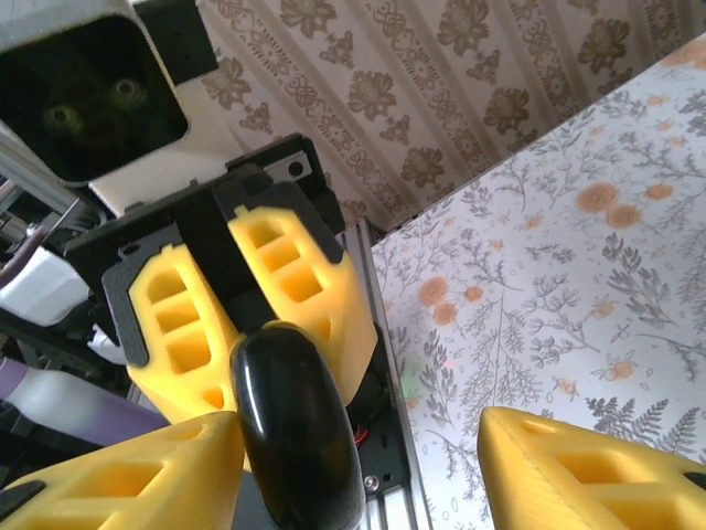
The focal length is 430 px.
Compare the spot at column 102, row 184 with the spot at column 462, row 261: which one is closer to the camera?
the spot at column 102, row 184

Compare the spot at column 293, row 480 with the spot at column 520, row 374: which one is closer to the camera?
the spot at column 293, row 480

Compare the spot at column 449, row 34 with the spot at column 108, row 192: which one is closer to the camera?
the spot at column 108, row 192

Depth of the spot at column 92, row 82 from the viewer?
4.3 inches

